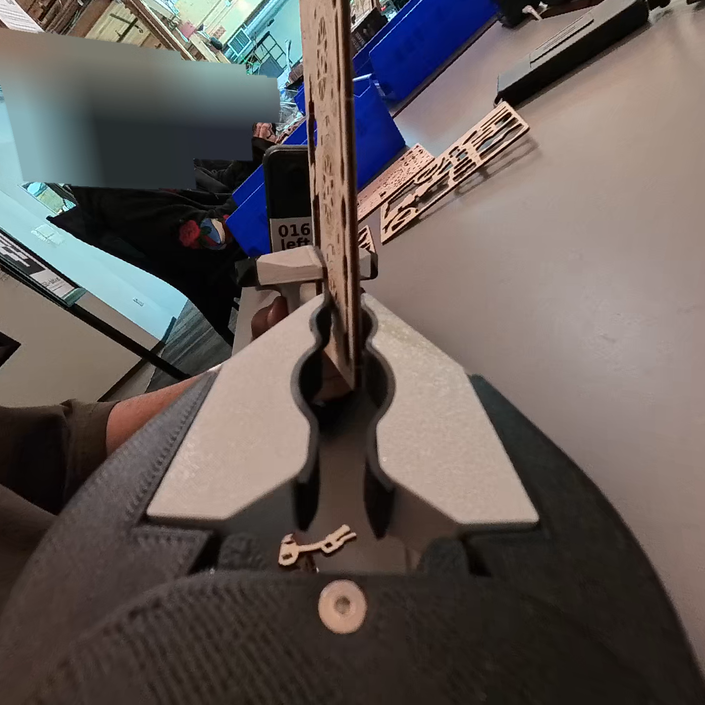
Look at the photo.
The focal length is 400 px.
Checking the long black box at pixel (x=575, y=45) against pixel (x=145, y=530), the one with less depth is pixel (x=145, y=530).
Looking through the camera, the table at pixel (x=591, y=370) is about 18.8 centimeters away.
Pixel (x=659, y=488) is at a depth of 14.7 centimeters.
The picture puts pixel (x=21, y=659) at a depth of 5.0 centimeters.
